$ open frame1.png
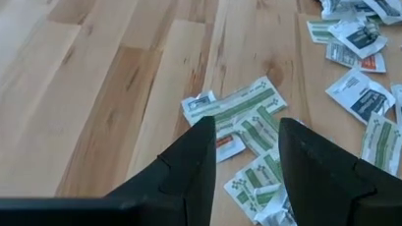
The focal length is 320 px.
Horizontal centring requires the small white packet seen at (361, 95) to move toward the left.
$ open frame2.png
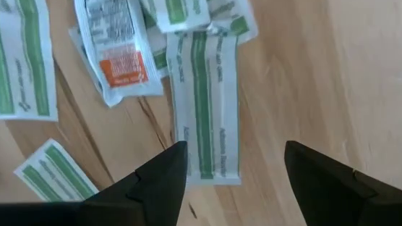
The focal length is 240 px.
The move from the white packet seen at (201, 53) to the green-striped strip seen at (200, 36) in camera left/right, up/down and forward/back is 0.1 cm left, 0.8 cm up and 0.2 cm back.
